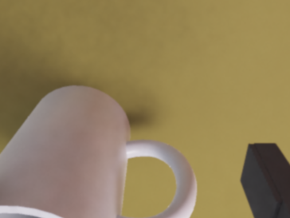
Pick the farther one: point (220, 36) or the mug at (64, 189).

point (220, 36)

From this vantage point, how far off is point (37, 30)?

18.3 centimetres

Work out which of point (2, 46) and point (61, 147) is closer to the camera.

point (61, 147)

